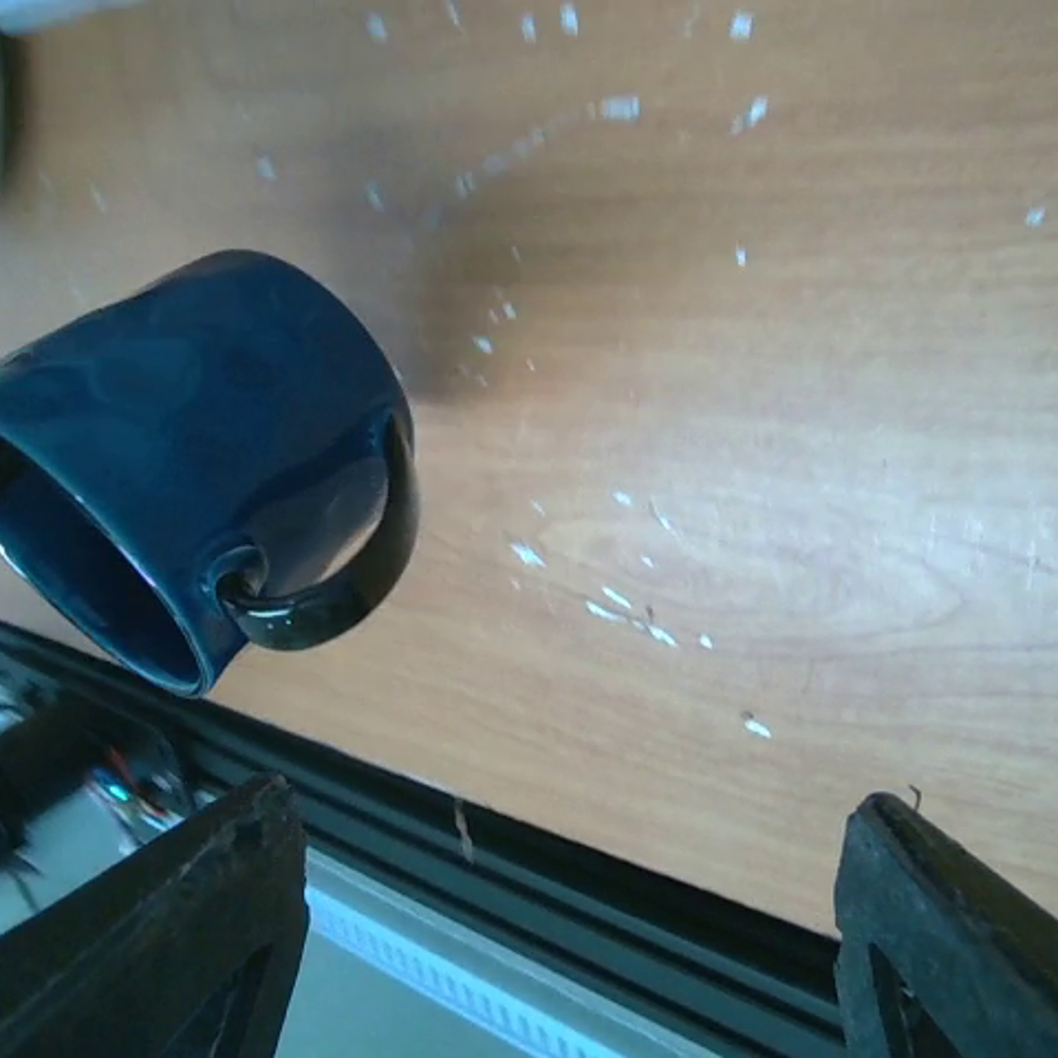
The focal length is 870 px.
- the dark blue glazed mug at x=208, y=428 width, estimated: 11 cm
